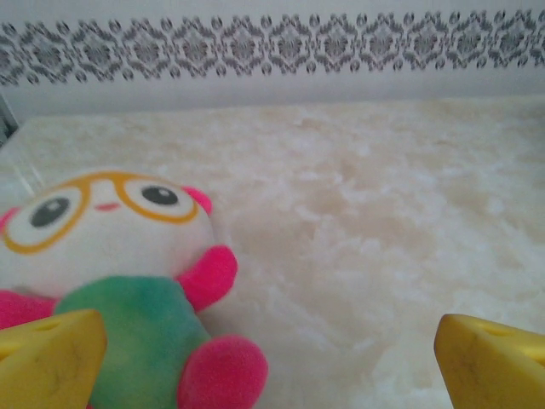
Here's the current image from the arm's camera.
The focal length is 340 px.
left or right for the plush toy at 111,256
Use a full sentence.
To grasp the plush toy at 111,256, the jaws have to slide left.
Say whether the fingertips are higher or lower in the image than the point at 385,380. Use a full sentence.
In the image, the fingertips appear higher than the point at 385,380.
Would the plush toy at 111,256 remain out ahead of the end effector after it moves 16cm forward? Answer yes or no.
no
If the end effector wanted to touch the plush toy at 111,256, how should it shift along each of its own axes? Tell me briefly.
You'd move 8.3cm left, 2.8cm down and 7.5cm forward.
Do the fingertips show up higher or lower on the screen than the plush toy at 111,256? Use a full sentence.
The fingertips are lower in the shot.
